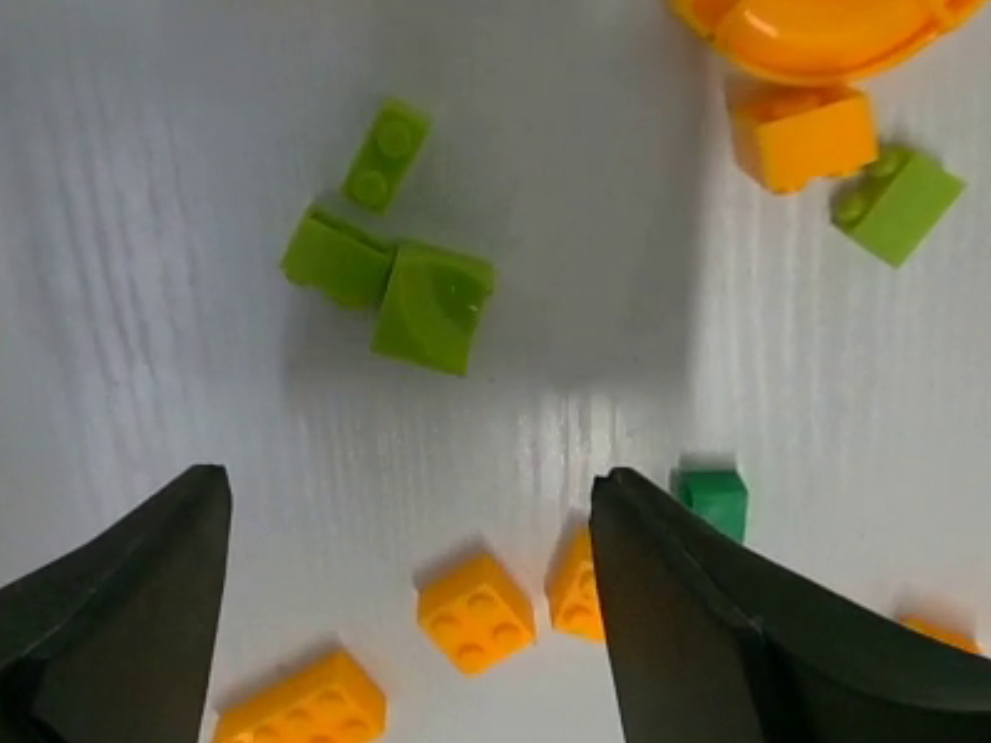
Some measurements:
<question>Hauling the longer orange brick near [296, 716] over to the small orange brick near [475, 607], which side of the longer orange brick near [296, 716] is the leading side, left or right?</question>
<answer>right</answer>
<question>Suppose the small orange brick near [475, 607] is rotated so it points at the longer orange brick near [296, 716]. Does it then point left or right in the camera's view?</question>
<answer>left</answer>
